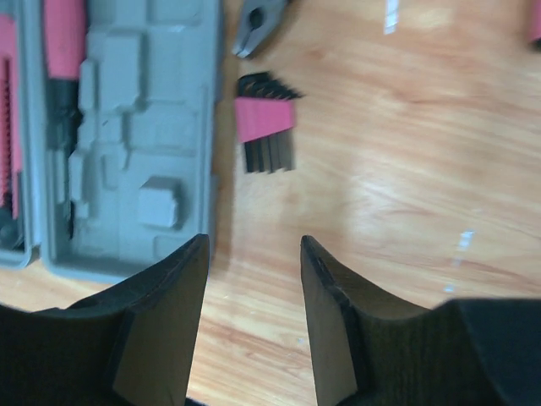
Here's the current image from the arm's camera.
1. In the direction the fingers point, how far is the grey tool case seen at (144, 185) ahead of the jaws? (in centimeters) Reply in plain English.
Something like 6.4 centimetres.
2. What's the camera depth reading for the pliers seen at (262, 16)? (in centimeters) Reply in plain English.
18.7 centimetres or so.
3. Exercise: find the lateral displacement from the fingertips to the grey tool case seen at (144, 185). (in centimeters) Reply in plain English.
Approximately 7.4 centimetres to the left.
